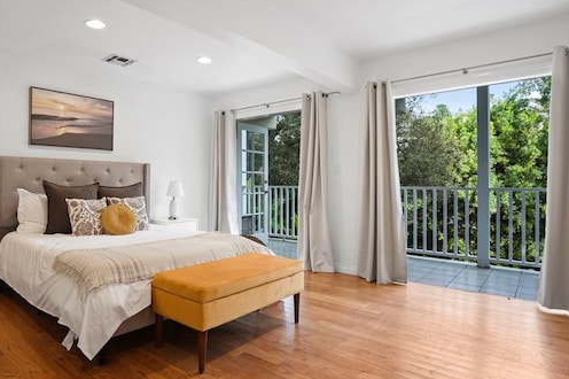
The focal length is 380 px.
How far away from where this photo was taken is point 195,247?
2.78m

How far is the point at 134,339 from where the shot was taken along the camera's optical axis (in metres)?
2.49

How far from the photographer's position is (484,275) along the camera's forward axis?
14.1ft

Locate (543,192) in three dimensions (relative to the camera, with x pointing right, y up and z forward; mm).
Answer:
(2895, -36, 4420)

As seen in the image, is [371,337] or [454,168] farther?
[454,168]

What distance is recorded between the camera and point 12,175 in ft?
11.6

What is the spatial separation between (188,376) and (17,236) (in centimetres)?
218

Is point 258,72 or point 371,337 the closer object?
point 371,337

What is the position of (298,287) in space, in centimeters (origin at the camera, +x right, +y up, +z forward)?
(10, -73, 282)

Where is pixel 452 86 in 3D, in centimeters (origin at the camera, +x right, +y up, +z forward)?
(159, 97, 373)

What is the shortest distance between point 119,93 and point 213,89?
4.12 feet

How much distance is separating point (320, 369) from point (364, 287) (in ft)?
5.82

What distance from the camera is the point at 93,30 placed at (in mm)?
3244

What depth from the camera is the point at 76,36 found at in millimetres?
3343

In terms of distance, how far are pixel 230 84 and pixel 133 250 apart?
3088 mm

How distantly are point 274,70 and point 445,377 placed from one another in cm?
352

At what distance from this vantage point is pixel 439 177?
538 cm

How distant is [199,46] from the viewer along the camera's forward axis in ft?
12.0

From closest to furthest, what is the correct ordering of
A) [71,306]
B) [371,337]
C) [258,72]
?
1. [71,306]
2. [371,337]
3. [258,72]

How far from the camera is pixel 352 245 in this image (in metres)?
4.38

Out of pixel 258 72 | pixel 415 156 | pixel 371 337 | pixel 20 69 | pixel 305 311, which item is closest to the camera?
pixel 371 337

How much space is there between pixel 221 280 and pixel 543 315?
8.45 feet

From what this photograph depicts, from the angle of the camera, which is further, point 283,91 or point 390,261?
point 283,91
